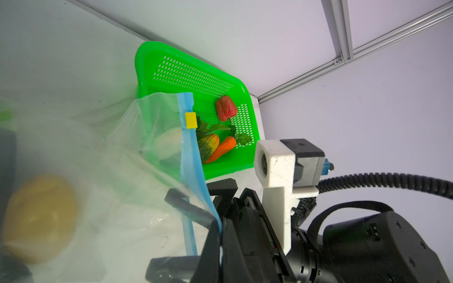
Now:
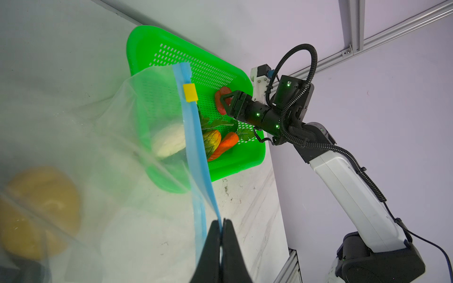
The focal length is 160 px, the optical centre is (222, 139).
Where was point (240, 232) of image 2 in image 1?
hidden
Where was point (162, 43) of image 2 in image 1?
[166, 55]
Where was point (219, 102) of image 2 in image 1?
[218, 109]
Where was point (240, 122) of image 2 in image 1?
[238, 127]
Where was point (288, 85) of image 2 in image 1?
moved
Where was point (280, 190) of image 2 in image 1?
hidden
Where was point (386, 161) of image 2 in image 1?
[378, 165]
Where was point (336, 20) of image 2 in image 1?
[326, 33]
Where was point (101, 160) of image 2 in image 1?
[109, 159]
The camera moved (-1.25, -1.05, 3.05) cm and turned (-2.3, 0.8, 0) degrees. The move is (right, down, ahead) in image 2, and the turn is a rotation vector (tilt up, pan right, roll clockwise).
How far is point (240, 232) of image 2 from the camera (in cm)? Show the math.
In image 1: hidden, so can't triangulate
Depth: about 47.4 cm
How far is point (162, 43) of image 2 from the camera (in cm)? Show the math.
In image 1: (166, 55)
Lens distortion: small, but non-square pixels can throw off triangulation
Depth: about 28.8 cm
